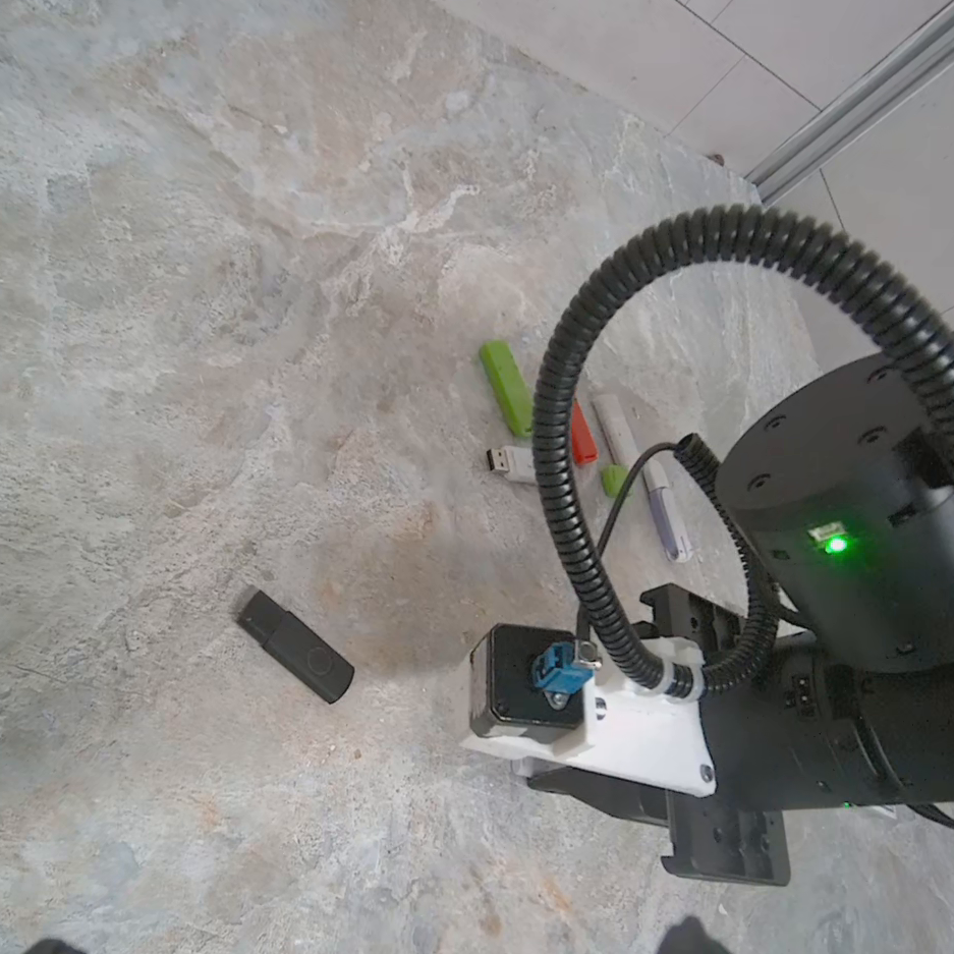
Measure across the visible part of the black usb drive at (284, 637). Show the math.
Actual span ≈ 5.2 cm
Endpoints: (246, 604), (346, 690)
Span in pixels = √((346 - 246)² + (690 - 604)²) = 132 px
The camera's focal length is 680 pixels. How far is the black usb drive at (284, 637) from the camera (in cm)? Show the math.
Distance = focal length × actual span / span in pixels = 680 × 5.2 / 132 = 26.8 cm
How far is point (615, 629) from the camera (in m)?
0.192
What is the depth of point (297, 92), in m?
0.372
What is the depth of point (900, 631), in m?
0.168
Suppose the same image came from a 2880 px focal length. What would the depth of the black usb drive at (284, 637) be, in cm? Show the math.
Distance = focal length × actual span / span in pixels = 2880 × 5.2 / 132 = 113.5 cm
